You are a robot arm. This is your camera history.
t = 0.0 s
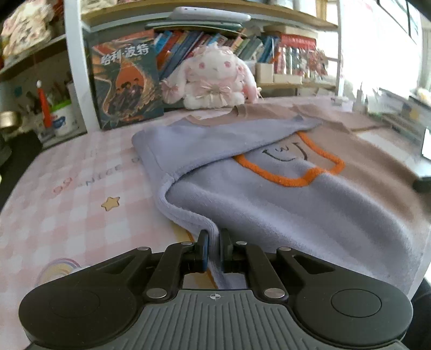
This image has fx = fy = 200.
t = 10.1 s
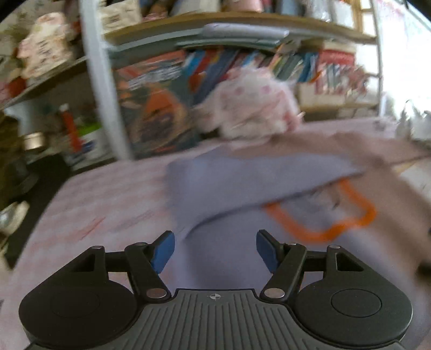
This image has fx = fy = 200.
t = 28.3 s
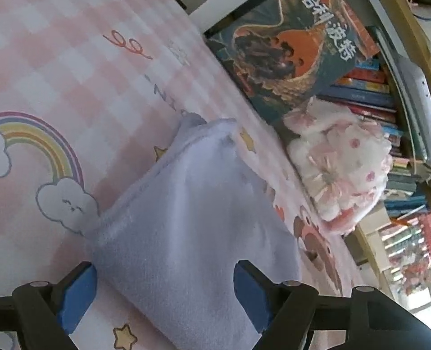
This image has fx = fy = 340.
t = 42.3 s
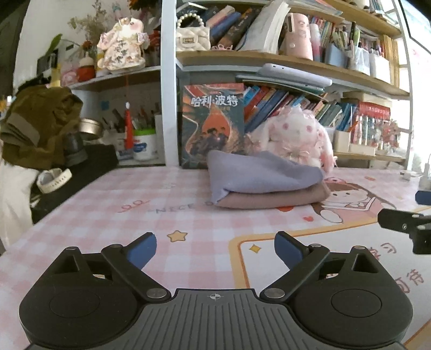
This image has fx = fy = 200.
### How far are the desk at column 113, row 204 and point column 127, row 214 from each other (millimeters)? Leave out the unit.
54

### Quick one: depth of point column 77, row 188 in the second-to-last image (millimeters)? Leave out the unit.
173

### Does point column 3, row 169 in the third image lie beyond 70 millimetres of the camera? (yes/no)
Yes

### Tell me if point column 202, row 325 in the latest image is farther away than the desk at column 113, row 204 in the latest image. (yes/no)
No

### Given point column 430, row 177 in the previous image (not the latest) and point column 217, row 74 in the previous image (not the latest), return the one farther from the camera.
point column 430, row 177 in the previous image (not the latest)

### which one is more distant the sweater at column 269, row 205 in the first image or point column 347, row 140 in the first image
point column 347, row 140 in the first image

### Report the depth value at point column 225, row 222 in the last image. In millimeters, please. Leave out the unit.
278

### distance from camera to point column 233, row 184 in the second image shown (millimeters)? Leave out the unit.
287

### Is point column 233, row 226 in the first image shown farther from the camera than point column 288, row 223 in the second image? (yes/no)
No

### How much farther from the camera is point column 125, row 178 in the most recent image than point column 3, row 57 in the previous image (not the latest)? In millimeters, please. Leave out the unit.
301

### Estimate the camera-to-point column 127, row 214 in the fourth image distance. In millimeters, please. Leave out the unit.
299

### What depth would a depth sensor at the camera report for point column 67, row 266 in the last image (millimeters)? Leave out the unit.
68

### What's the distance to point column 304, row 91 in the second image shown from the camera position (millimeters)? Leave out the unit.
532

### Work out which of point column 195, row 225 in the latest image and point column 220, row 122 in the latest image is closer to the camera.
point column 195, row 225 in the latest image

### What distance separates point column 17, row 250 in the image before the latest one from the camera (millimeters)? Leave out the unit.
128

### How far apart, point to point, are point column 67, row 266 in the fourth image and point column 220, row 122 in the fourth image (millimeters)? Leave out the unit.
477

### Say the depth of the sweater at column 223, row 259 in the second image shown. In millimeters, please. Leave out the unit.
191

